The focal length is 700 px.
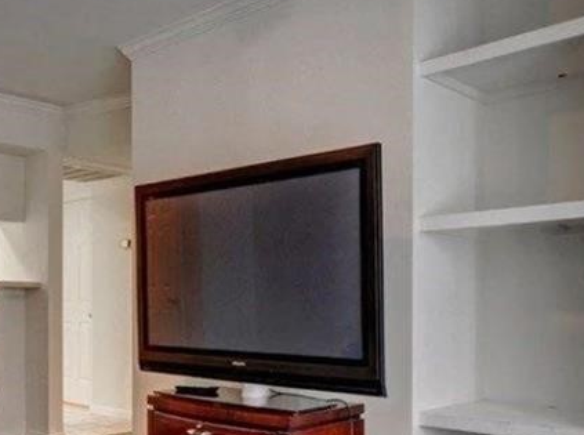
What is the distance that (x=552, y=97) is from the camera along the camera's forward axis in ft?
10.4

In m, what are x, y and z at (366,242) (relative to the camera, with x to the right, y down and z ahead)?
(0.27, 0.10, 2.72)

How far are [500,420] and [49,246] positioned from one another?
361cm

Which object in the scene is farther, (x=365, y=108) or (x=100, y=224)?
(x=100, y=224)

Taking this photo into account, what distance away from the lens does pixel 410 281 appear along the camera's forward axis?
281cm

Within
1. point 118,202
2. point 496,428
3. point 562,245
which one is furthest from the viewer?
point 118,202

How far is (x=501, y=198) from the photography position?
323cm

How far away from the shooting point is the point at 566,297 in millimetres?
3042

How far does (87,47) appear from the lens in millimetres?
4009

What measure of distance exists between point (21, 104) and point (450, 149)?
3297 mm

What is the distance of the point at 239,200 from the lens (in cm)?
308

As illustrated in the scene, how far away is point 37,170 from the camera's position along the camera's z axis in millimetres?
5213

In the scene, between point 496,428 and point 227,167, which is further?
point 227,167

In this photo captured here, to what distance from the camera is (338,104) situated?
3.08 metres

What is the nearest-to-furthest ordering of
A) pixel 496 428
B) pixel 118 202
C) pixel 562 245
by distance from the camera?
1. pixel 496 428
2. pixel 562 245
3. pixel 118 202

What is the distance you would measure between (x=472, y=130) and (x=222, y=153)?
114cm

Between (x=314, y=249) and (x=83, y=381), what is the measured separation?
16.0 feet

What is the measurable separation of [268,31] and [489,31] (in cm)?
99

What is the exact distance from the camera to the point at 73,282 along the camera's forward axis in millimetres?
7148

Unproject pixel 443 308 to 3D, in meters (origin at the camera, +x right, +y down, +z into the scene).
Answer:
(0.61, 0.39, 2.98)

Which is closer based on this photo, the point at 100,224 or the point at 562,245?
the point at 562,245

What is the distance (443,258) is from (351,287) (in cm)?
47

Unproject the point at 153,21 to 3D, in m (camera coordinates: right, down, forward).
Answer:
(-0.73, -1.01, 3.67)
